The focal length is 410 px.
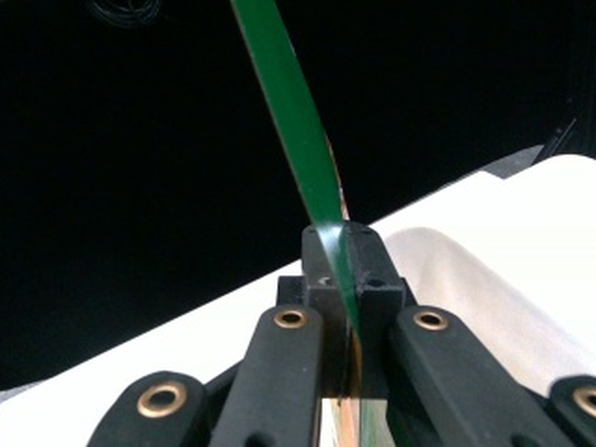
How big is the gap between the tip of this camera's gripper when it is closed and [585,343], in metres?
0.118

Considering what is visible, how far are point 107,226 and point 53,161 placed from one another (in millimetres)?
177

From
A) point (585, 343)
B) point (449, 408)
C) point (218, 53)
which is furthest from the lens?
point (218, 53)

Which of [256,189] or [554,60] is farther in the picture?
[554,60]

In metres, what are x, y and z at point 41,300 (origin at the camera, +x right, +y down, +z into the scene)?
(-0.618, 0.187, 0.967)

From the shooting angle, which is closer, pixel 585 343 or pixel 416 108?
pixel 585 343

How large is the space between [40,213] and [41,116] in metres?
0.213

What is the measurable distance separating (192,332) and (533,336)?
265 millimetres

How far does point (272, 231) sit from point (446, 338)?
961 mm

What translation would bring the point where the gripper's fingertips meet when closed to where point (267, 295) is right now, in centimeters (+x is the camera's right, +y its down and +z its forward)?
(-3.6, 5.8, 25.0)

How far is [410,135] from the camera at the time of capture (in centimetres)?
108.2

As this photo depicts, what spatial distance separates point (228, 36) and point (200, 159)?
25.5cm

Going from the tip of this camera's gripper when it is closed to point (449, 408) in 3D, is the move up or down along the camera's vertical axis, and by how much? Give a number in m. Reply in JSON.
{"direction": "down", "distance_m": 0.017}

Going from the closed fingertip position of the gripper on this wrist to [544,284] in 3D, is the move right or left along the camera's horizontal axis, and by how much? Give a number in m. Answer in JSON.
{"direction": "right", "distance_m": 0.171}

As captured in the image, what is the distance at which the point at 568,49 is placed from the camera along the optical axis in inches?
42.26

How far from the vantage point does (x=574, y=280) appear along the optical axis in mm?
288

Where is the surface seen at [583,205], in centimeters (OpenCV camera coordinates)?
(26.7, -1.7, 37.6)

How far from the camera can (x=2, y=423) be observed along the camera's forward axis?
1.080 feet

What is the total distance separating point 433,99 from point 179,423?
1.113 m

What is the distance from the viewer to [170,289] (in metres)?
1.035

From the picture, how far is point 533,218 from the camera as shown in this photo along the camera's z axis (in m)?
0.351

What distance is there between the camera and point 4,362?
3.426 ft

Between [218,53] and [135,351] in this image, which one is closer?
[135,351]

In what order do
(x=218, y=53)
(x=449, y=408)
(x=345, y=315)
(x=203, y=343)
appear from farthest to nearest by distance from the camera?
1. (x=218, y=53)
2. (x=203, y=343)
3. (x=345, y=315)
4. (x=449, y=408)

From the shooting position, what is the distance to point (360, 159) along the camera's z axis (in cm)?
107.8

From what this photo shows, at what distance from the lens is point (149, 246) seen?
3.140ft

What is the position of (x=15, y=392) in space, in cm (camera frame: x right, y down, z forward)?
(-91.9, 55.0, 130.3)
